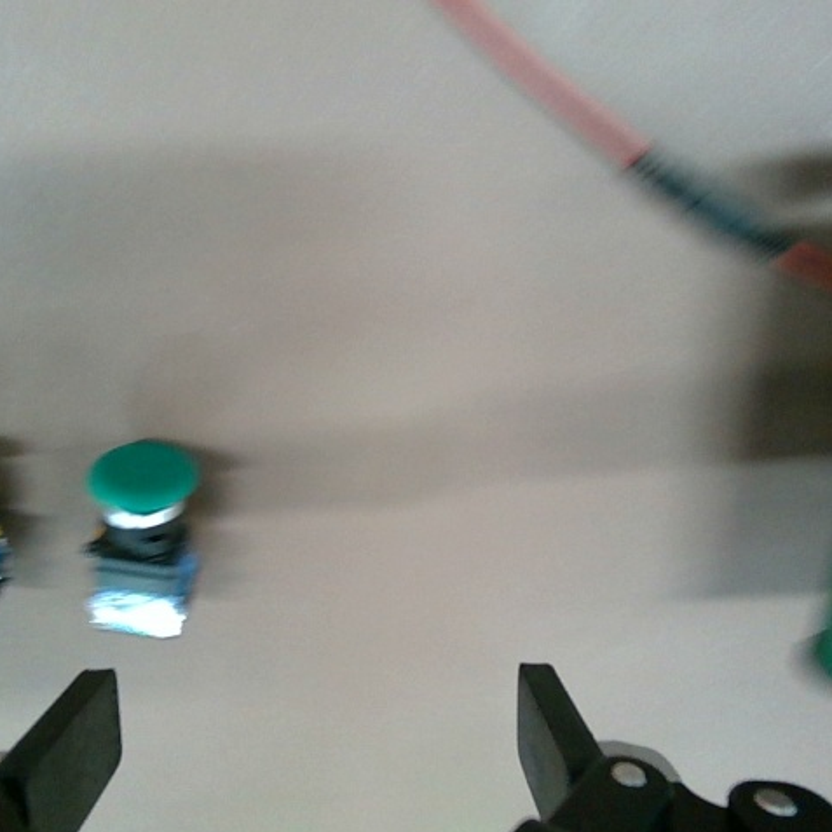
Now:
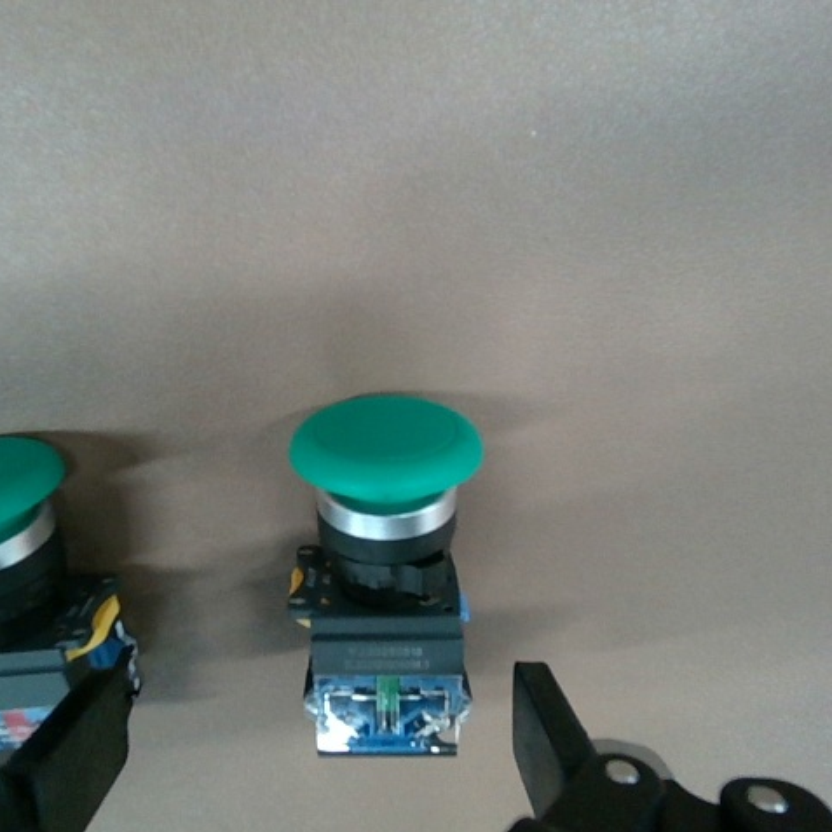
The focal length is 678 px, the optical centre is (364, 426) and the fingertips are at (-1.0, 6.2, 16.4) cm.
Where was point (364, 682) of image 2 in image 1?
[123, 595]
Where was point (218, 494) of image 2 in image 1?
[62, 478]
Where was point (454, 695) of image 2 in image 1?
[171, 608]
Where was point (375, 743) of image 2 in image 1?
[130, 628]
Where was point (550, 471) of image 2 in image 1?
[249, 495]
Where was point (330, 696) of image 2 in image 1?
[103, 600]
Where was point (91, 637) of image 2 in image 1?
out of view
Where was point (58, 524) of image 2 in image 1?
out of view
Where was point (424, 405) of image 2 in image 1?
[170, 455]
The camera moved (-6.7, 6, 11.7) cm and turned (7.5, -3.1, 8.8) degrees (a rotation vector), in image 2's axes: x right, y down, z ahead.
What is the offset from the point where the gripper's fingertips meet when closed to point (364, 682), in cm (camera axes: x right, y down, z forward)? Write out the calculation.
Match in image 1: (123, 595)
Lens distortion: small
Corrected for the turn = (123, 595) rotated by (-7.5, 3.1, -8.8) degrees = (190, 723)
Shift in x = 190 - 364 = -174 px
Pixels from centre = 190 - 364 = -174 px
Depth = (focal length · move right - pixels from centre · move ahead) / shift = (678 · (-6.7) - (-174) · 11.7) / (-174) = (-4542.6 - (-2035.8)) / (-174) = -2506.8 / (-174) = 14.4 cm
Right of the camera = (x - centre x) · depth / focal length = (364 - 364) · 14.4 / 678 = 0.0 cm
Down from the camera = (y - centre y) · depth / focal length = (682 - 426) · 14.4 / 678 = 5.4 cm
From the fingertips = (right, down, depth) - fingertips = (0.0, 5.4, 14.4) - (-1.0, 6.2, 16.4) = (1.0, -0.8, -2.0) cm
Between the fingers? yes
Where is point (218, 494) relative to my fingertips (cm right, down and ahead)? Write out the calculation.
Match in image 1: (62, 478)
Lens distortion: small
Corrected for the turn = (62, 478) rotated by (-7.5, 3.1, -8.8) degrees = (117, 610)
Shift in y = 610 - 494 = 116 px
Pixels from centre = 610 - 426 = 184 px
Depth = (focal length · move down - pixels from centre · move ahead) / shift = (678 · 6 - 184 · 11.7) / 116 = (4068 - 2152.8) / 116 = 1915.2 / 116 = 16.5 cm
Right of the camera = (x - centre x) · depth / focal length = (218 - 364) · 16.5 / 678 = -3.6 cm
Down from the camera = (y - centre y) · depth / focal length = (494 - 426) · 16.5 / 678 = 1.7 cm
From the fingertips = (right, down, depth) - fingertips = (-3.6, 1.7, 16.5) - (-1.0, 6.2, 16.4) = (-2.6, -4.5, 0.1) cm
Between the fingers? no
